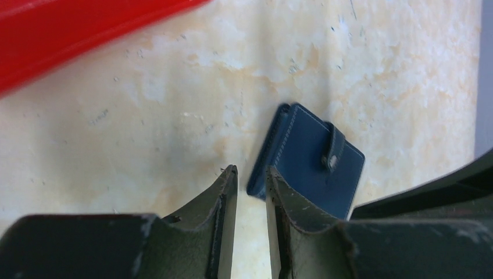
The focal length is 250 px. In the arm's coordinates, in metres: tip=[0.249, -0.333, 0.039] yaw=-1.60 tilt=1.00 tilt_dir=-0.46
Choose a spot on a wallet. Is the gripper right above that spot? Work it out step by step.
Wallet: at (315, 159)
Going straight down, the gripper lands at: (228, 167)
Error right in the image ≈ 0.070 m
Error up in the image ≈ 0.004 m
Image right, in the arm's axes = (cos(yaw), sin(yaw)) = (cos(-1.60), sin(-1.60)) = (-0.029, -1.000)
Image up, in the arm's axes = (-sin(yaw), cos(yaw)) = (1.000, -0.029)
Move = error right × image right + error up × image up = 0.070 × (-0.029, -1.000) + 0.004 × (1.000, -0.029) = (0.002, -0.070) m
Target = tip + move = (0.249, -0.333) + (0.002, -0.070) = (0.251, -0.403) m
Distance to move = √(0.002² + (-0.070)²) = 0.070 m
Lined up (within 0.02 m)? 0.070 ≥ 0.02, so no
